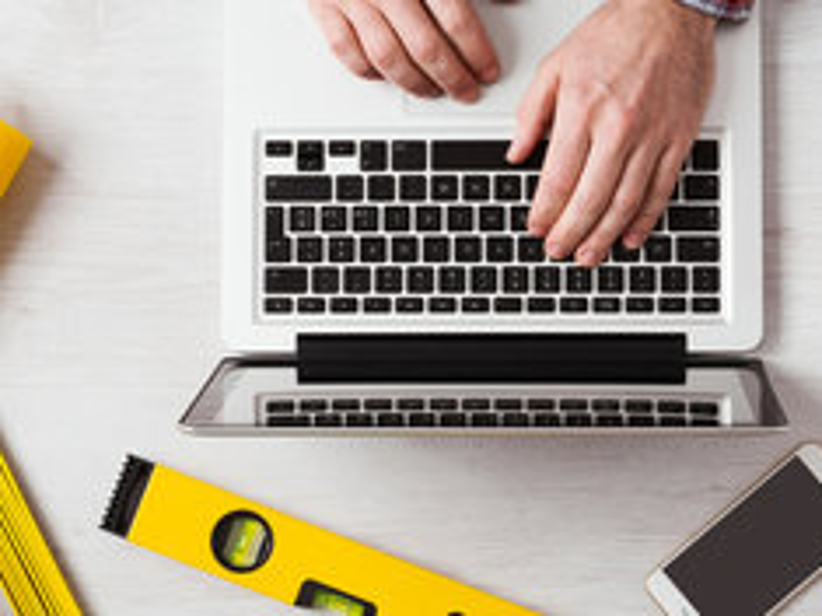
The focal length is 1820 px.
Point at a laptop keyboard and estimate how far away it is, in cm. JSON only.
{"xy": [466, 239], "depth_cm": 107.9}
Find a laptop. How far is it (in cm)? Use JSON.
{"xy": [456, 250], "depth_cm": 107.8}
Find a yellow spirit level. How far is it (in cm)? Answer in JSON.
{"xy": [348, 582], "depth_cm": 110.0}
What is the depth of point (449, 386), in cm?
104.6
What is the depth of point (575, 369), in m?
1.039
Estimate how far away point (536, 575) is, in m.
1.106
